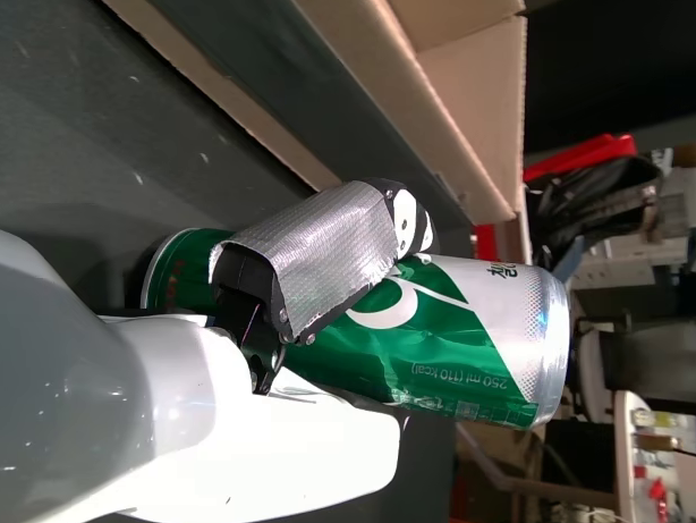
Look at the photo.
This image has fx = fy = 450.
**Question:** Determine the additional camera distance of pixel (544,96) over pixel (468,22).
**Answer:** The gap is 212.3 centimetres.

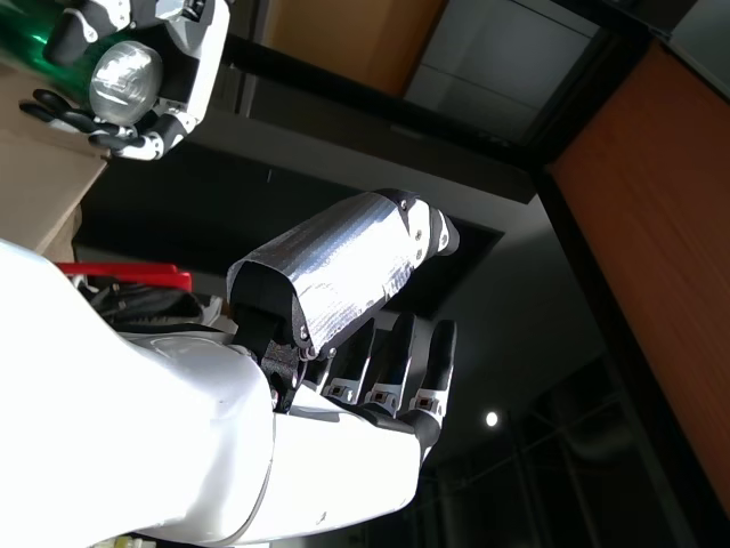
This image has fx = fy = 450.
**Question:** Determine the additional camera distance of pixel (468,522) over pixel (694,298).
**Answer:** The gap is 425.6 centimetres.

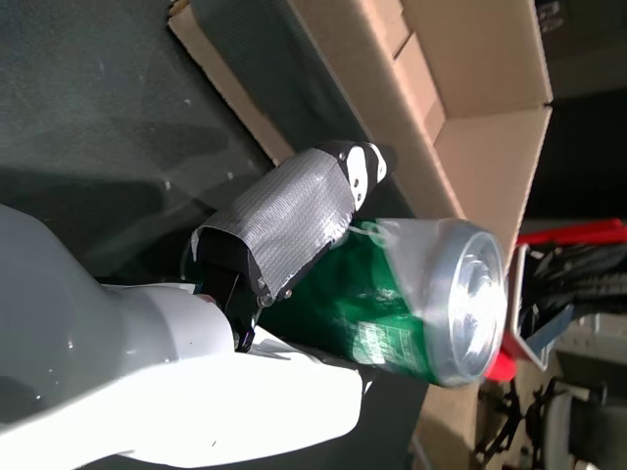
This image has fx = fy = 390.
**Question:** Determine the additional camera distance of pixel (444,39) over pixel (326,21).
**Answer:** The gap is 18.5 centimetres.

